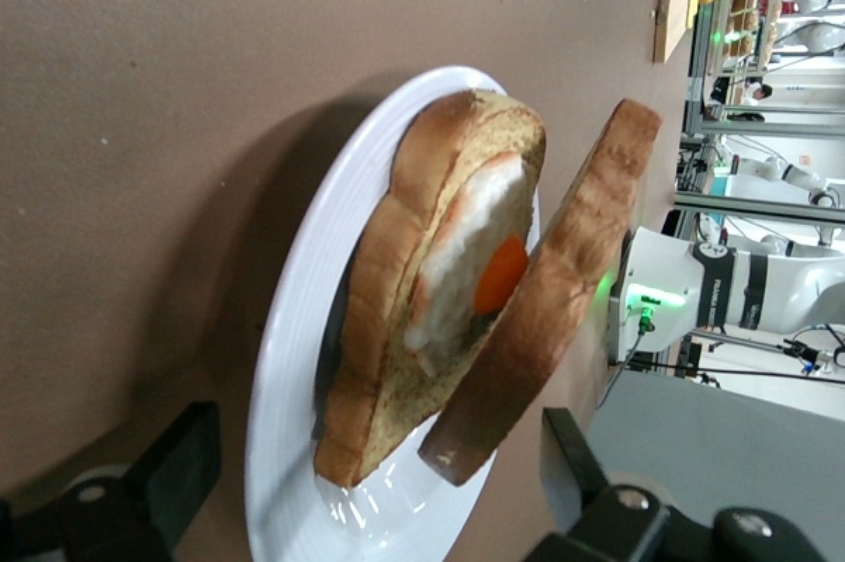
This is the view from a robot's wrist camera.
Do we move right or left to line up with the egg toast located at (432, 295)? right
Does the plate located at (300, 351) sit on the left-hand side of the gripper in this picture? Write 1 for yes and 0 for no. 1
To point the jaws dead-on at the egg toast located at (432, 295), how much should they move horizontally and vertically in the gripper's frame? 2 cm to the right and 4 cm up
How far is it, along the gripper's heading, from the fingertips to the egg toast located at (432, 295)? ~2 cm
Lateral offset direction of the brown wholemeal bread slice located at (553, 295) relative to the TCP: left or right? right
